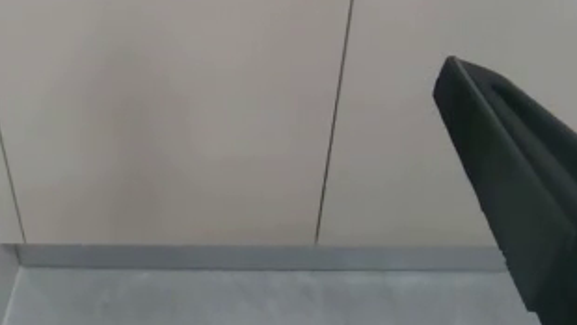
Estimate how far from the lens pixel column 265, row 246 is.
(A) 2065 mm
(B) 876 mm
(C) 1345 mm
B
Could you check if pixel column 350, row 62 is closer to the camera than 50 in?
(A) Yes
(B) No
A
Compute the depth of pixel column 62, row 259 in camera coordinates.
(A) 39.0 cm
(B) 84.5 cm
B
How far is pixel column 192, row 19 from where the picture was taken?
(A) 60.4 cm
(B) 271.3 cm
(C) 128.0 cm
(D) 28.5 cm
A
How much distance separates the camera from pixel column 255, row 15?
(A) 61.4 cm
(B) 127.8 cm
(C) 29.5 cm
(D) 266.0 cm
A
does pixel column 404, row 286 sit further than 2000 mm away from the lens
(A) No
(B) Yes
A
